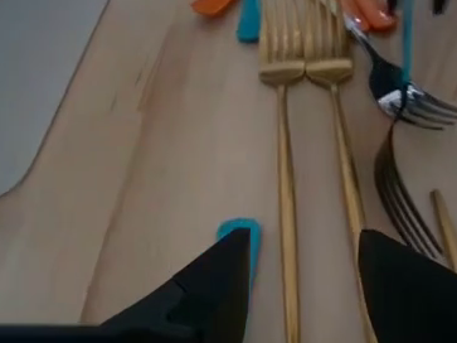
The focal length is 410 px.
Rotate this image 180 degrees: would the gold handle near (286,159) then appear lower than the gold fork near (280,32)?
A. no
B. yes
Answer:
A.
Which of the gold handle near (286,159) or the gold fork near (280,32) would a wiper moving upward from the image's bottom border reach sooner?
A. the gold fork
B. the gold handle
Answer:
B.
